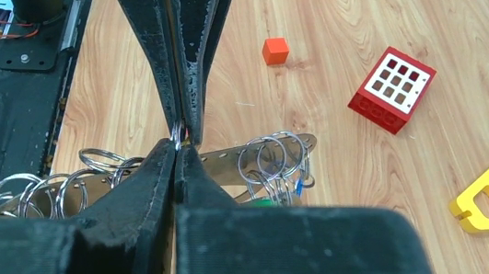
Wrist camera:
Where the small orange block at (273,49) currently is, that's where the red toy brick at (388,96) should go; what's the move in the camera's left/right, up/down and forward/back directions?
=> 4.9 inches to the left; 2.4 inches up; 1.7 inches forward
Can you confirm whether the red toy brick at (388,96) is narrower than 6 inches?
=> yes
